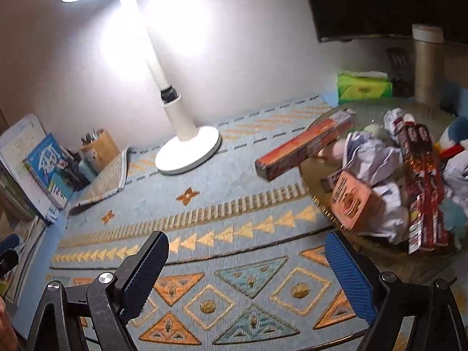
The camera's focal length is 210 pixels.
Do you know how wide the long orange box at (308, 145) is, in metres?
Around 0.029m across.

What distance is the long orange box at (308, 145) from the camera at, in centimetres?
The depth is 21.7cm.

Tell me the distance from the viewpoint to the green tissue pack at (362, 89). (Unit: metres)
The camera is 0.388m from the green tissue pack at (362, 89).

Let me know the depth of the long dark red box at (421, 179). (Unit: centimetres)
I'd estimate 15.6cm.

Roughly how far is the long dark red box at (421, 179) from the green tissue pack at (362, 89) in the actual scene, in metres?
~0.315m

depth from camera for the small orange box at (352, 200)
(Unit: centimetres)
Its depth is about 18.5cm.

